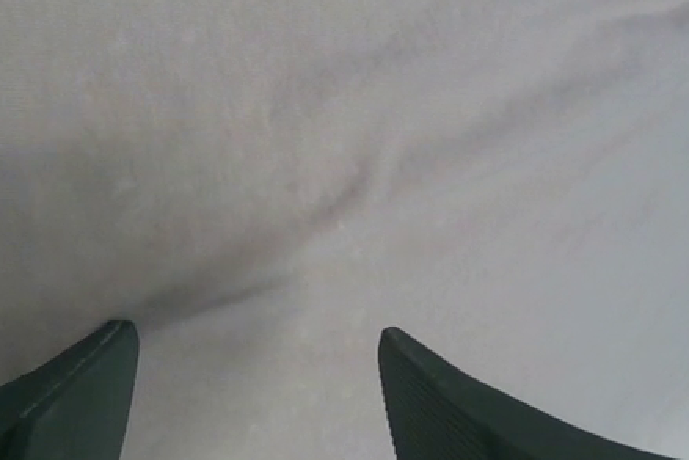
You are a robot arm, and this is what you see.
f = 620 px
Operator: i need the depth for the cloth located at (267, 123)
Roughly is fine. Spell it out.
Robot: Fifteen centimetres
